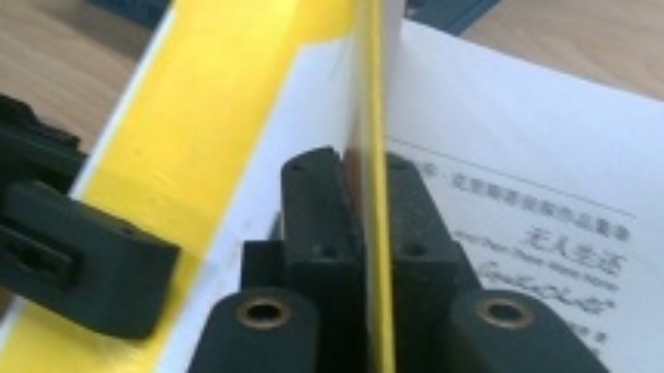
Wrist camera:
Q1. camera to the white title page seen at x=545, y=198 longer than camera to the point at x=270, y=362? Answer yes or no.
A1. yes

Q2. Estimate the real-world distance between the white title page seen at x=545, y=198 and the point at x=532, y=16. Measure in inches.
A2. They're about 6.7 inches apart.

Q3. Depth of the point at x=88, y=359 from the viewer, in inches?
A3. 6.1 inches.

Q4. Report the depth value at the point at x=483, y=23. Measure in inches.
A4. Estimated at 12.3 inches.

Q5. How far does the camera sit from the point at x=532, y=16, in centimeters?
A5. About 30.7 centimeters.

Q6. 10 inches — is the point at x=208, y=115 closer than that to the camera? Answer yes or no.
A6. yes

